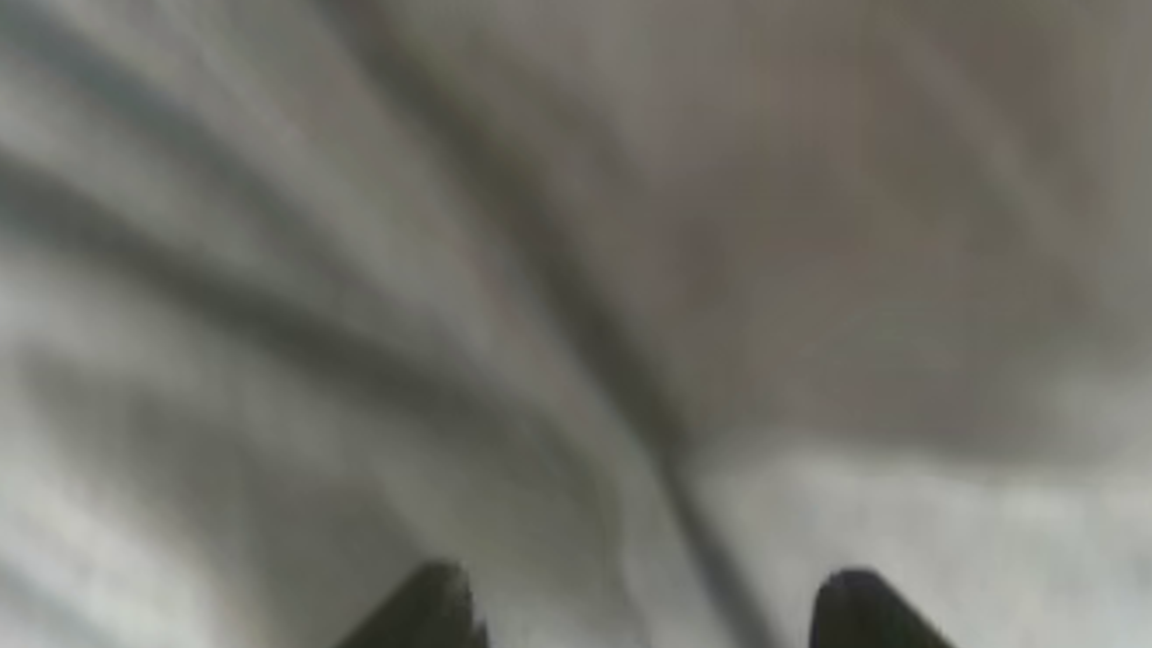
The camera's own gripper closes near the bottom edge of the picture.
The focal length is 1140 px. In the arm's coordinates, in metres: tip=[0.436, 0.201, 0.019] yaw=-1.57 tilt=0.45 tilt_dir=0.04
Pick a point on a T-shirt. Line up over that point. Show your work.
T-shirt: pixel (583, 373)
Where the gripper would land: (645, 548)
Gap right in the image ≈ -0.006 m
Gap up in the image ≈ 0.018 m
Image right, in the arm's axes = (cos(yaw), sin(yaw)) = (cos(-1.57), sin(-1.57)) = (0.001, -1.000)
Image up, in the arm's axes = (-sin(yaw), cos(yaw)) = (1.000, 0.001)
Move = gap right · image right + gap up · image up = -0.006 · (0.001, -1.000) + 0.018 · (1.000, 0.001) = (0.018, 0.006) m
Goal = tip + move = (0.436, 0.201) + (0.018, 0.006) = (0.454, 0.207) m
Distance to move = √(0.018² + 0.006²) = 0.019 m
Lined up before moving (within 0.02 m)? 0.019 < 0.02, so yes
